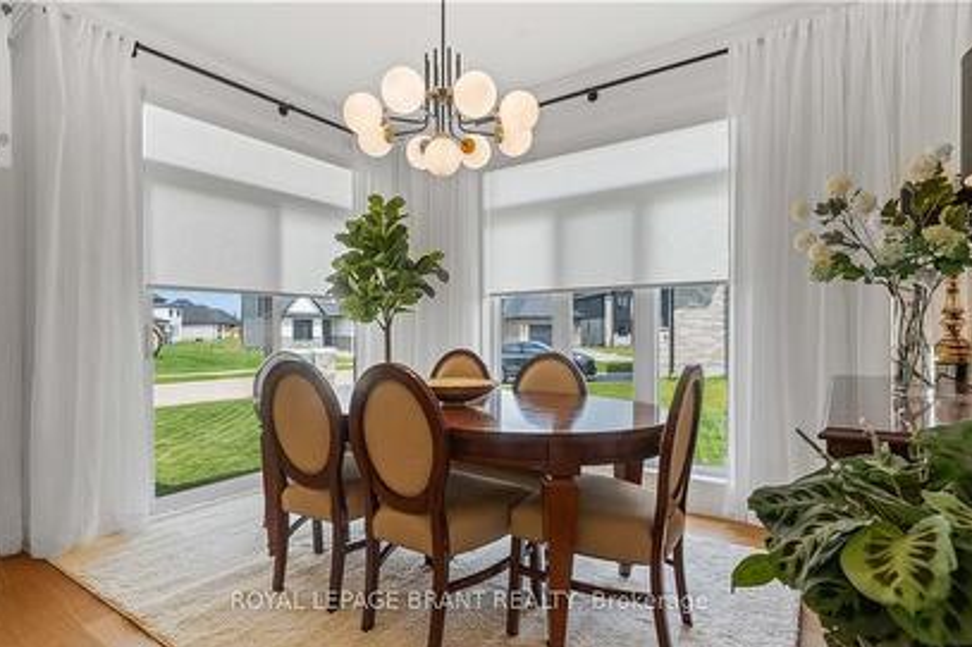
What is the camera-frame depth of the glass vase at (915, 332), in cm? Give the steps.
Edges: (912, 283), (914, 387)
Physical size parallel to the image plane ≈ 31.8 cm
Size in pixels = √((914 − 912)² + (387 − 283)²) = 104 px
Focal length ≈ 590 px
Depth = focal length × physical size ÷ size in pixels = 590 × 31.8 ÷ 104 = 180.4 cm
